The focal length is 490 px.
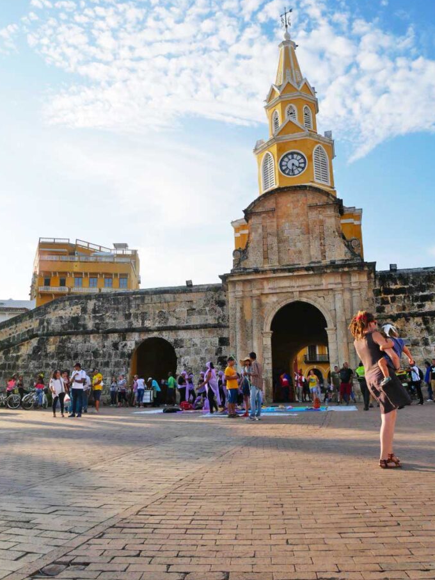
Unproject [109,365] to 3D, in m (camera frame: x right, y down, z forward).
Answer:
(-4.71, 3.29, 21.57)

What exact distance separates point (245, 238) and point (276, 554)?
1224 inches

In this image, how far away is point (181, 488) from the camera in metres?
4.72

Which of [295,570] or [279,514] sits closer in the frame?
[295,570]

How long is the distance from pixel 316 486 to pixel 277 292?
1507 centimetres

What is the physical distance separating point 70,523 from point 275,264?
1686 centimetres

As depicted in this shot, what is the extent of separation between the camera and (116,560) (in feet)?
9.40

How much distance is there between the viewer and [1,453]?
7.40m

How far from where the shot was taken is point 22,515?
12.7 ft

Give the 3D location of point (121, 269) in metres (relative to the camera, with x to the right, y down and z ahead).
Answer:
(-10.84, -2.38, 55.97)

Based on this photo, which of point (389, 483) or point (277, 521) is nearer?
point (277, 521)

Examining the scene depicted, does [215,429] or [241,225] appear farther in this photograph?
[241,225]

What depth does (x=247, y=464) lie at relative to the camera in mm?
5939

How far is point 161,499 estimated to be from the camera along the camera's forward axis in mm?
4314

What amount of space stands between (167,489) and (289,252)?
52.7ft

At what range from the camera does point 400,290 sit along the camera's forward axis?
18605 millimetres

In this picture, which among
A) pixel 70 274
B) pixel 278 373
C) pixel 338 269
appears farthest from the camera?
pixel 70 274

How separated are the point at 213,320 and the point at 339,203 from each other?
277 inches

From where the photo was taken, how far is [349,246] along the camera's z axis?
19388mm

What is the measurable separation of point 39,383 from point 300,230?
12.3m

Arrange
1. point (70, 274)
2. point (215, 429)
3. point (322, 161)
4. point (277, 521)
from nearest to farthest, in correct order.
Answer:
point (277, 521) → point (215, 429) → point (322, 161) → point (70, 274)

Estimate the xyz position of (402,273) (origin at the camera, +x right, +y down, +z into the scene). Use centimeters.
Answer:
(708, -65, 1874)

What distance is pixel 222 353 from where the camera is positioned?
790 inches
